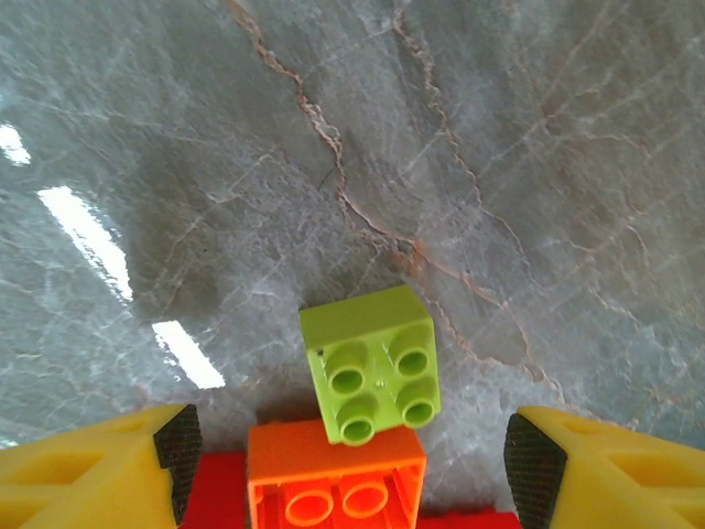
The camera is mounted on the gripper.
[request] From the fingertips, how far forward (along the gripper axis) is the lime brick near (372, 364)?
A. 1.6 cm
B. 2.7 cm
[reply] A
